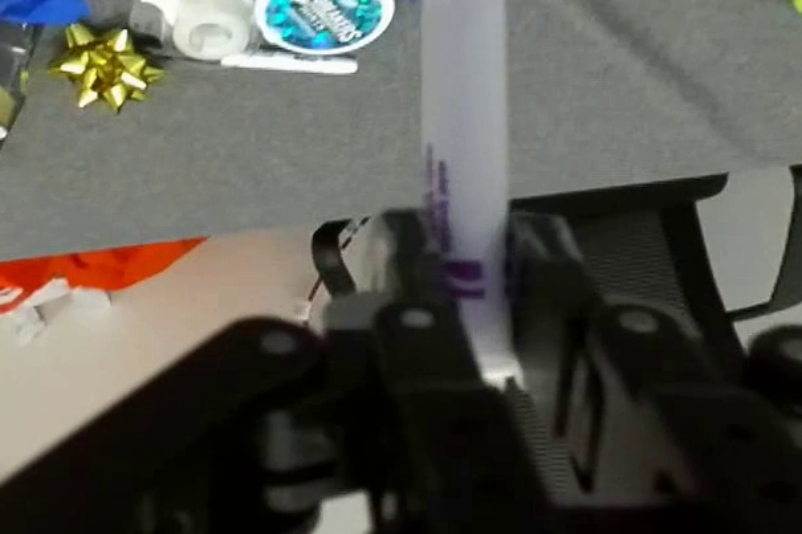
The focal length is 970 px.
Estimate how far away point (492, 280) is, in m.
0.16
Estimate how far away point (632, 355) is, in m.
0.12
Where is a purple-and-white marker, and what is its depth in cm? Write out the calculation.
Location: (464, 21)
Edges: (423, 36), (505, 34)
Size in pixels = sqrt((505 - 423)^2 + (36 - 34)^2) = 82 px
Physical size ≈ 1.4 cm
Distance = focal length * physical size / size in pixels = 970 * 1.4 / 82 = 16.6 cm
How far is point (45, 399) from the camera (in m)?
2.01
